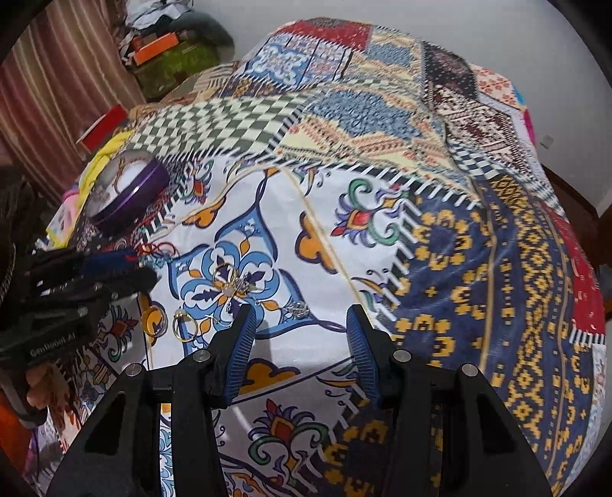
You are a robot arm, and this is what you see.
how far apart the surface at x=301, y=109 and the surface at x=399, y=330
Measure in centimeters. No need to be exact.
around 21cm
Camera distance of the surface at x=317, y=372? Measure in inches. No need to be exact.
around 5in
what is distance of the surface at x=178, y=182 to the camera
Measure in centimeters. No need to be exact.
around 21cm
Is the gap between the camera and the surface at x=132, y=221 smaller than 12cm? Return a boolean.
false
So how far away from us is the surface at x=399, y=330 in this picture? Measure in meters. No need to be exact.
around 0.12m
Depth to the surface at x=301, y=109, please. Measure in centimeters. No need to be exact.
around 20cm
